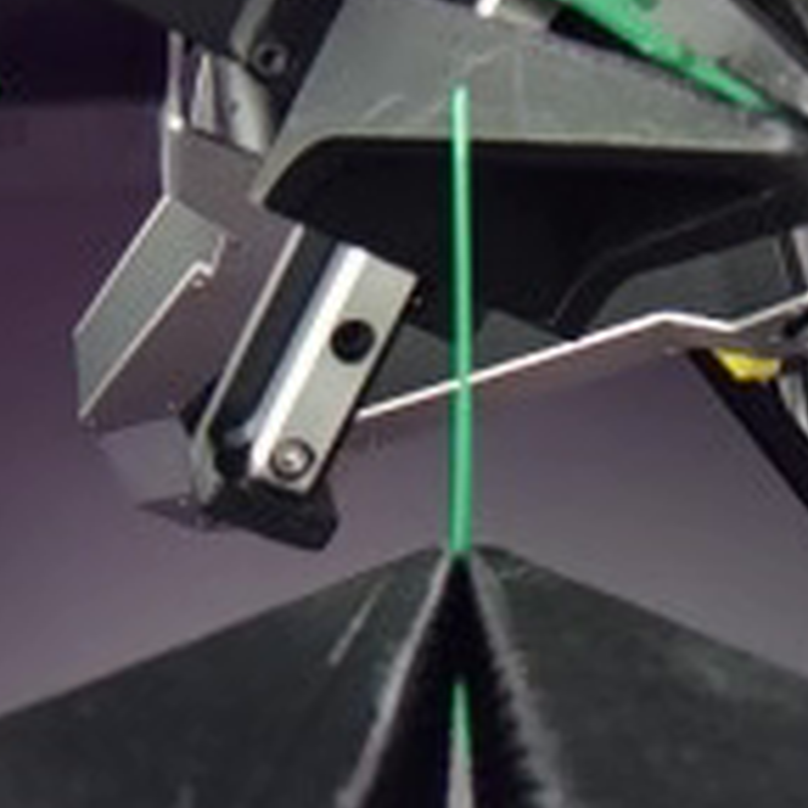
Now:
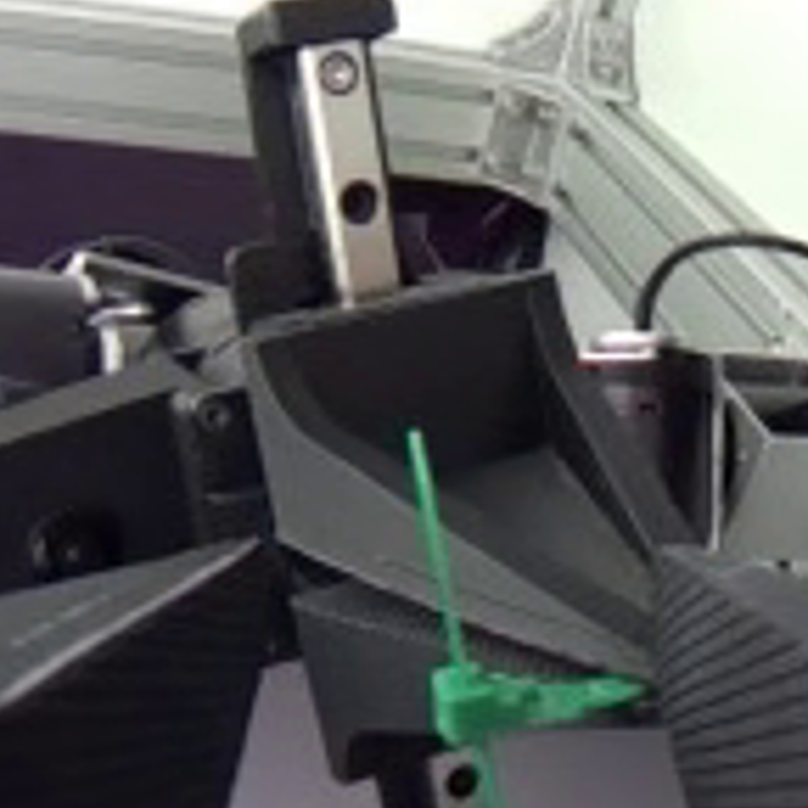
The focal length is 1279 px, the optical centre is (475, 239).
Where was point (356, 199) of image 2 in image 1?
moved
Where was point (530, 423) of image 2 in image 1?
moved
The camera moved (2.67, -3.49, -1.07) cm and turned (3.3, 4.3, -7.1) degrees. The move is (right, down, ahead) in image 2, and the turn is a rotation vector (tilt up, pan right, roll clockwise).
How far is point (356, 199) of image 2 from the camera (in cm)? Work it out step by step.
Match in image 1: it moved, so can't triangulate
Depth: about 19.7 cm
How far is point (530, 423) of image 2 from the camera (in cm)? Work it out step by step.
Match in image 1: it moved, so can't triangulate
Depth: about 18.9 cm
